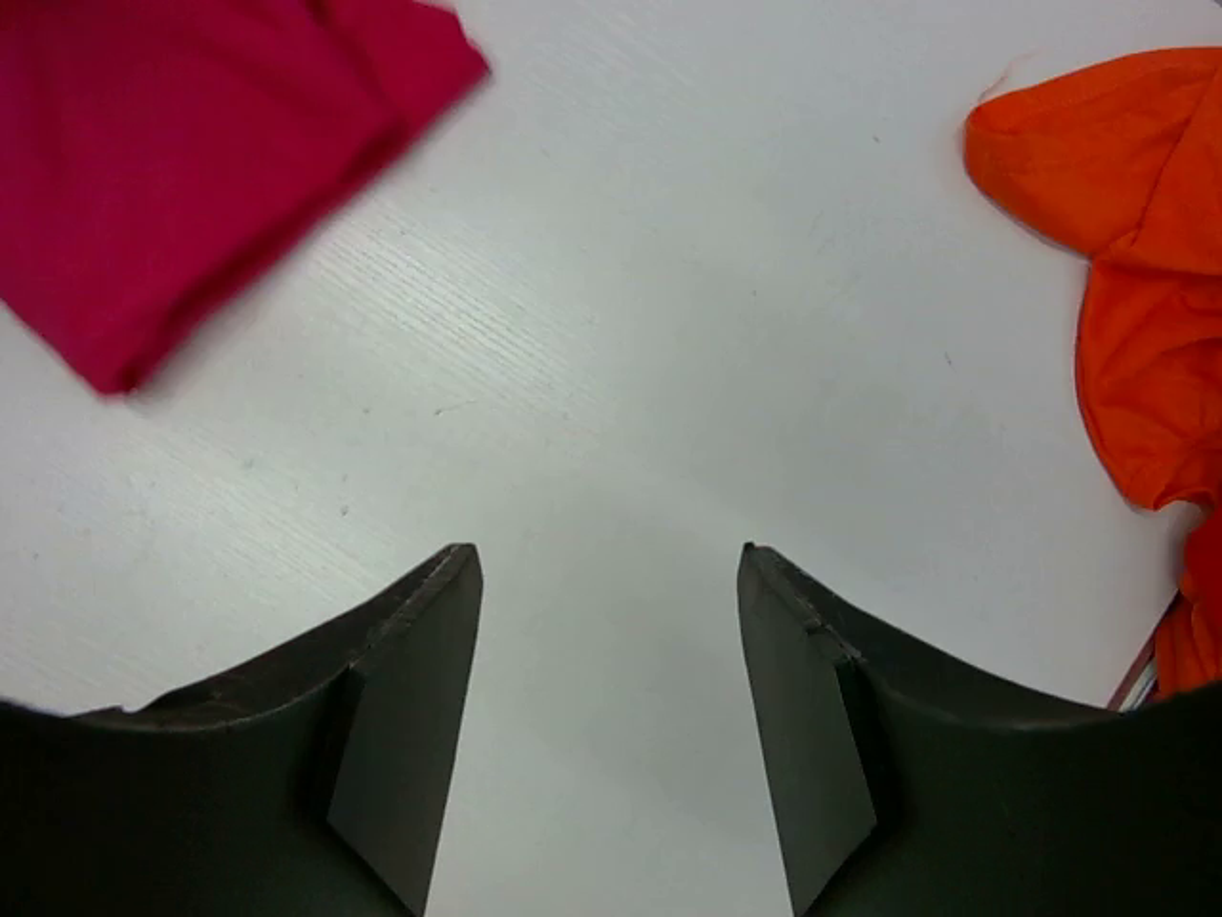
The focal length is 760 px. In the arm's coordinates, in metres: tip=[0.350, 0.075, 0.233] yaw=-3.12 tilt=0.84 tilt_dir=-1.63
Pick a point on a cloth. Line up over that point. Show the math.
Cloth: pixel (180, 134)
Going straight down, the gripper lands at: (575, 490)
Error right in the image ≈ -0.189 m
Error up in the image ≈ 0.175 m
Image right, in the arm's axes = (cos(yaw), sin(yaw)) = (cos(-3.12), sin(-3.12)) = (-1.000, -0.022)
Image up, in the arm's axes = (-sin(yaw), cos(yaw)) = (0.022, -1.000)
Move = error right × image right + error up × image up = -0.189 × (-1.000, -0.022) + 0.175 × (0.022, -1.000) = (0.193, -0.171) m
Target = tip + move = (0.350, 0.075) + (0.193, -0.171) = (0.543, -0.096) m
Length of the move = √(0.193² + (-0.171)²) = 0.258 m
Lined up before moving (within 0.02 m)? 0.258 ≥ 0.02, so no
